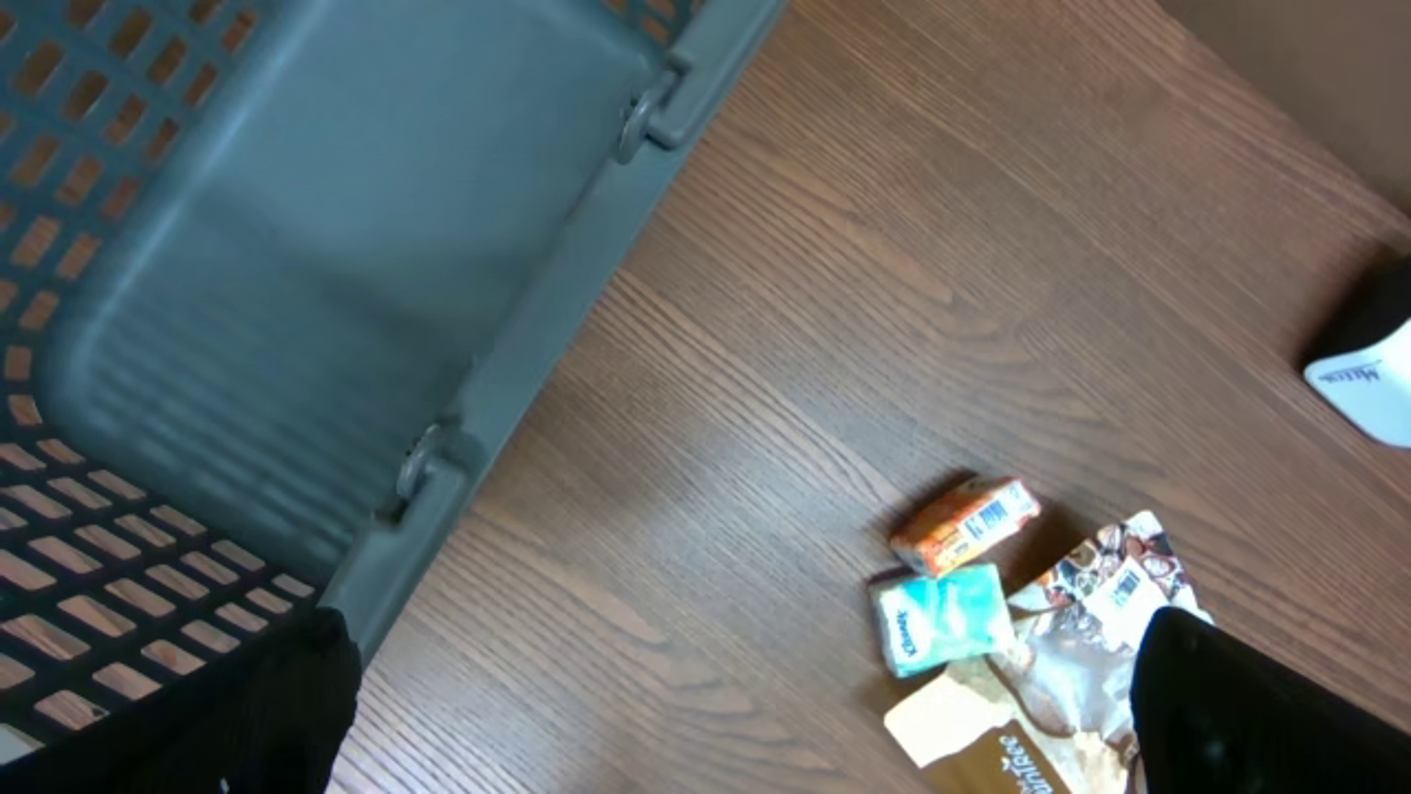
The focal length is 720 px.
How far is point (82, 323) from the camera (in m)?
0.381
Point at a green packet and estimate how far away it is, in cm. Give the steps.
Position in the image: (942, 616)
Edges: (881, 632), (1005, 599)
Span in pixels = √((1005 − 881)² + (632 − 599)²) = 128 px
True span ≈ 7.7 cm
Distance = focal length × true span ÷ span in pixels = 720 × 7.7 ÷ 128 = 43.3 cm
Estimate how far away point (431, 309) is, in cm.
41.1
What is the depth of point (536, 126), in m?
0.421
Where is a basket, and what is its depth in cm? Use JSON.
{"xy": [336, 186], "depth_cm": 40.8}
